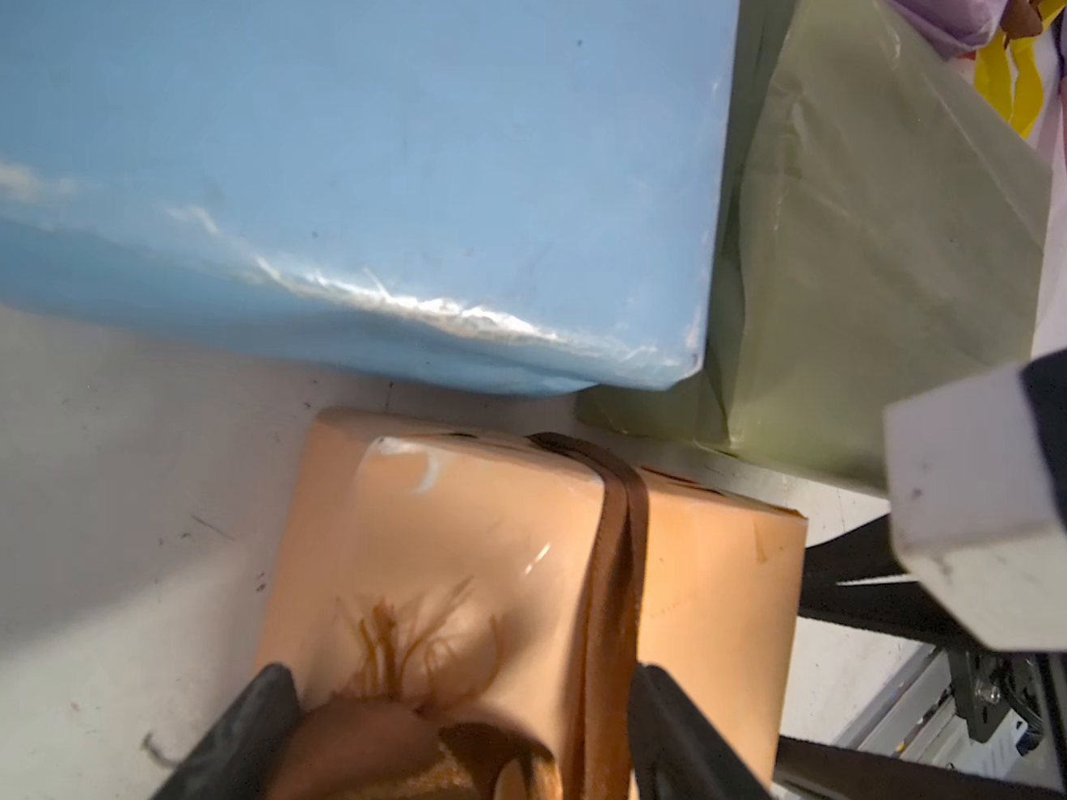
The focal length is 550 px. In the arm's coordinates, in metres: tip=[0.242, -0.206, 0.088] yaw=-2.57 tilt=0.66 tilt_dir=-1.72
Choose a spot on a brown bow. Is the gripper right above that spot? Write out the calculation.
Brown bow: at (374, 748)
Where the gripper would land: (474, 696)
Gap right in the image ≈ -0.020 m
Gap up in the image ≈ 0.004 m
Image right, in the arm's axes = (cos(yaw), sin(yaw)) = (cos(-2.57), sin(-2.57)) = (-0.841, -0.541)
Image up, in the arm's axes = (-sin(yaw), cos(yaw)) = (0.541, -0.841)
Move = gap right × image right + gap up × image up = -0.020 × (-0.841, -0.541) + 0.004 × (0.541, -0.841) = (0.019, 0.007) m
Target = tip + move = (0.242, -0.206) + (0.019, 0.007) = (0.261, -0.199) m
Length of the move = √(0.019² + 0.007²) = 0.02025 m
Lined up (within 0.02 m)? 0.02025 ≥ 0.02, so no
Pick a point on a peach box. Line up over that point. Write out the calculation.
Peach box: at (467, 514)
Where the gripper would land: (474, 696)
Gap right in the image ≈ -0.004 m
Gap up in the image ≈ 0.031 m
Image right, in the arm's axes = (cos(yaw), sin(yaw)) = (cos(-2.57), sin(-2.57)) = (-0.841, -0.541)
Image up, in the arm's axes = (-sin(yaw), cos(yaw)) = (0.541, -0.841)
Move = gap right × image right + gap up × image up = -0.004 × (-0.841, -0.541) + 0.031 × (0.541, -0.841) = (0.020, -0.024) m
Target = tip + move = (0.242, -0.206) + (0.020, -0.024) = (0.262, -0.230) m
Length of the move = √(0.020² + (-0.024)²) = 0.031 m
Already lined up (within 0.02 m)? 0.031 ≥ 0.02, so no
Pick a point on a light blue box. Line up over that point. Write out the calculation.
Light blue box: at (297, 122)
Where the gripper would land: (474, 696)
Gap right in the image ≈ -0.031 m
Gap up in the image ≈ 0.084 m
Image right, in the arm's axes = (cos(yaw), sin(yaw)) = (cos(-2.57), sin(-2.57)) = (-0.841, -0.541)
Image up, in the arm's axes = (-sin(yaw), cos(yaw)) = (0.541, -0.841)
Move = gap right × image right + gap up × image up = -0.031 × (-0.841, -0.541) + 0.084 × (0.541, -0.841) = (0.072, -0.054) m
Target = tip + move = (0.242, -0.206) + (0.072, -0.054) = (0.314, -0.260) m
Length of the move = √(0.072² + (-0.054)²) = 0.090 m
Already lined up (within 0.02 m)? 0.090 ≥ 0.02, so no
